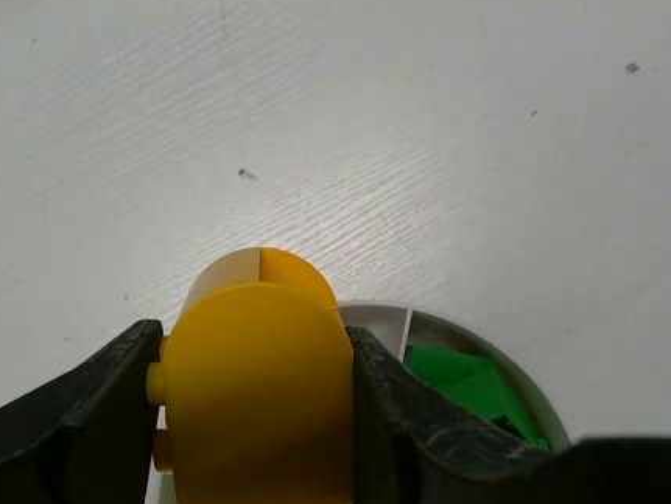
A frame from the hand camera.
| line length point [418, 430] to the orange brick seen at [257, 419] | 5 centimeters. |
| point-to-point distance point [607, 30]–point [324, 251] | 19 centimeters. |
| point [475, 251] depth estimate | 32 centimeters. |
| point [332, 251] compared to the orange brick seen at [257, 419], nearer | The orange brick seen at [257, 419]. |
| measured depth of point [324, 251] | 31 centimeters. |
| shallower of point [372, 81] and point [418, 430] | Point [418, 430]. |
